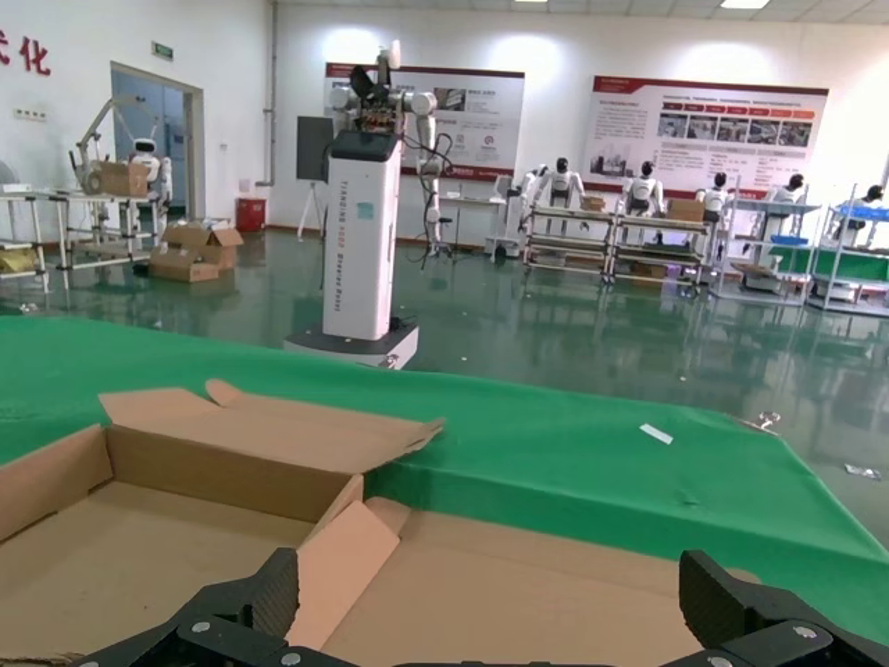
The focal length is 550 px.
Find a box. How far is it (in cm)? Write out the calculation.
Location: (684, 209)
Endpoints: (670, 209), (703, 212)
Span in pixels = sqrt((703 - 670)^2 + (212 - 209)^2) = 33 px
Actual span ≈ 32.3 cm
Depth = focal length * actual span / span in pixels = 550 * 32.3 / 33 = 538.3 cm
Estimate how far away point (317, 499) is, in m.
0.453
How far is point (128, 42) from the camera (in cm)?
511.4
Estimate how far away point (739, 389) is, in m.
3.145
